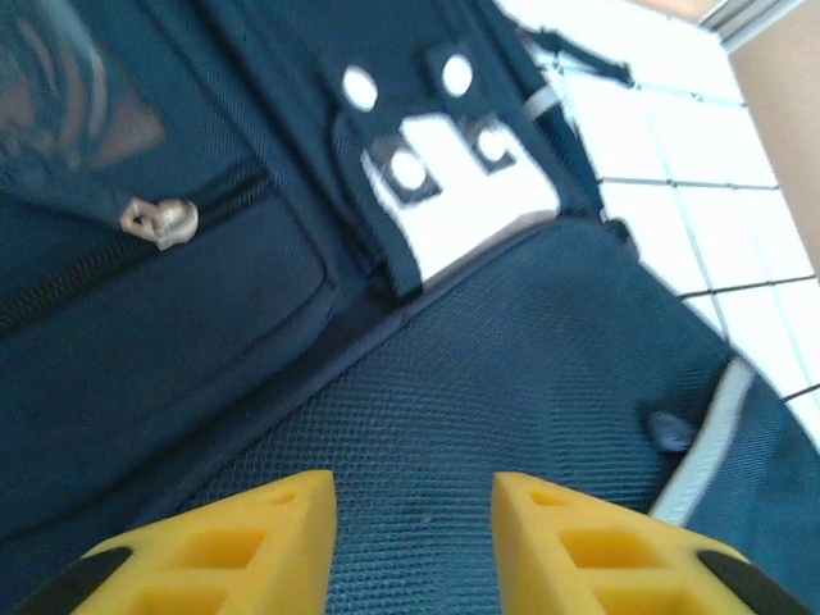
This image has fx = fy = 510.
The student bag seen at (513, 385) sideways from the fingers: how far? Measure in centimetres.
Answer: right by 3.1 centimetres
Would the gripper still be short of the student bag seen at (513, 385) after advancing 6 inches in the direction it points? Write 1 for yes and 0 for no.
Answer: 0
